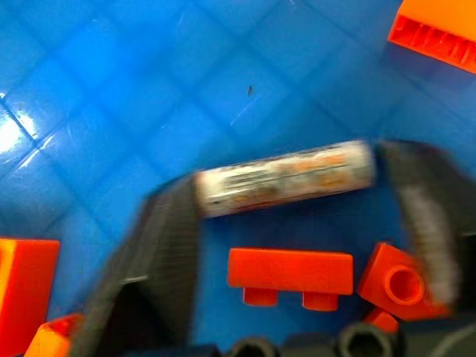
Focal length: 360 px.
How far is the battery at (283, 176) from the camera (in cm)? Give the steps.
Real span ≈ 1.4 cm
Opposite edges: (280, 156), (289, 202)
Apparent span = √((289 - 280)² + (202 - 156)²) = 47 px
Depth = focal length × real span / apparent span = 360 × 1.4 / 47 = 10.7 cm
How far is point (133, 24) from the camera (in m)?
0.137
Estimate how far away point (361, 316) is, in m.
0.103
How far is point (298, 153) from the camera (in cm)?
10.6
